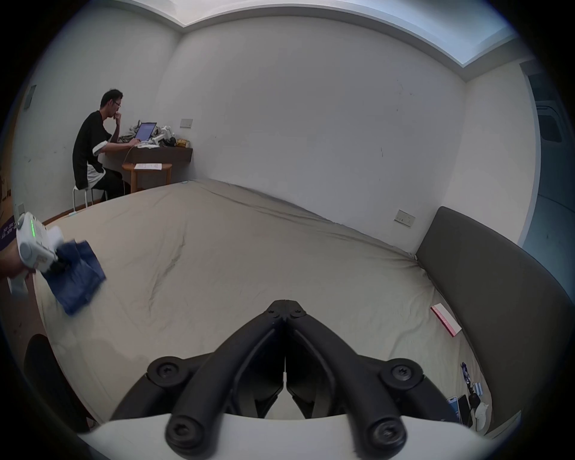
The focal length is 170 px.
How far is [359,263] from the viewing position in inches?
32.09

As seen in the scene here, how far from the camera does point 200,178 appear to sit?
1.479m

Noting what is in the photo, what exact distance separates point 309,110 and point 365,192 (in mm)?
766

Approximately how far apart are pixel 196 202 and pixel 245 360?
3.310 feet

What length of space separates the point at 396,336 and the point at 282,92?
1.635 m

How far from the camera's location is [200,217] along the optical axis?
2.476 ft

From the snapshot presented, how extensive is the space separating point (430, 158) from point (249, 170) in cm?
151.2

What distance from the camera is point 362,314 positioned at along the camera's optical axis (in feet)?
1.623

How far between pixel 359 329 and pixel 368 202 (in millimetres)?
1021

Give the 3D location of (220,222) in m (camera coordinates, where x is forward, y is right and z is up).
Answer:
(0.774, -0.321, 0.037)

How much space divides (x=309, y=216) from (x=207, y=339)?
1049mm

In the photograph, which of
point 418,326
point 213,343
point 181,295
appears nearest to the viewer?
point 213,343

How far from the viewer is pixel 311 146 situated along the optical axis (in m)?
1.173

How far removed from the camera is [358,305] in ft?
1.746

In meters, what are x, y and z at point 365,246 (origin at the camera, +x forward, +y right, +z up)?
(1.059, 0.521, -0.107)

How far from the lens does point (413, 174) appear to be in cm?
104.4

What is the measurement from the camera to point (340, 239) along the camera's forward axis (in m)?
1.031

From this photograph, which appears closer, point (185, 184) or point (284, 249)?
point (284, 249)

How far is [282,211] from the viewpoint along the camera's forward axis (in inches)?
45.84

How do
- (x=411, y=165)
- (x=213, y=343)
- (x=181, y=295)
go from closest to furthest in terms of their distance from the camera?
(x=213, y=343)
(x=181, y=295)
(x=411, y=165)

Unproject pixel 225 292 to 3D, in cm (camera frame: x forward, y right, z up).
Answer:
(43.2, -17.4, -17.1)

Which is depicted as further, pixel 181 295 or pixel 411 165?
pixel 411 165

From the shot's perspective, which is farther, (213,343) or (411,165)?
(411,165)
